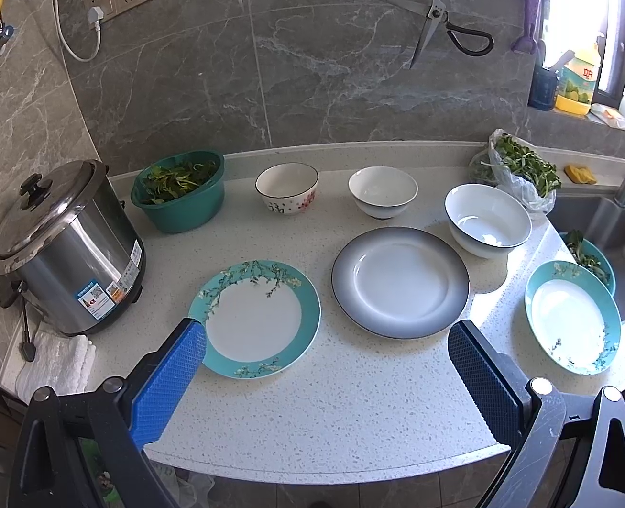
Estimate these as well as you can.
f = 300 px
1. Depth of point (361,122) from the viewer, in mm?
About 564 millimetres.
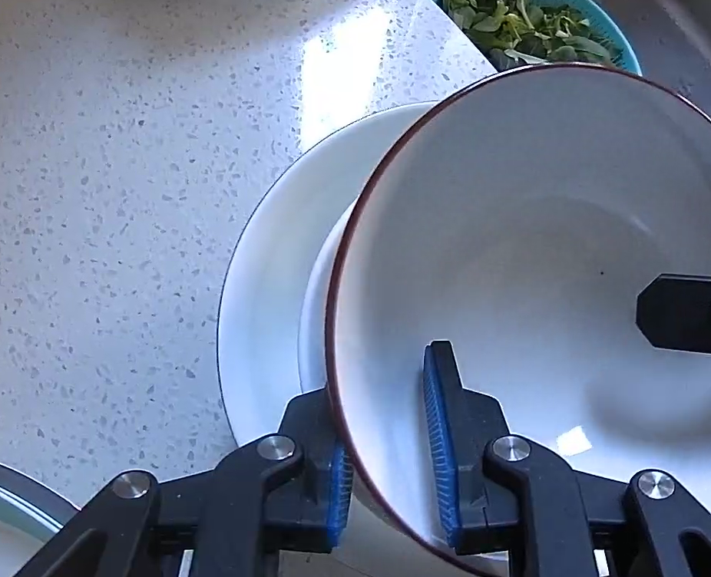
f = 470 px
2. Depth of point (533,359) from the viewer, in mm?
About 136 millimetres.
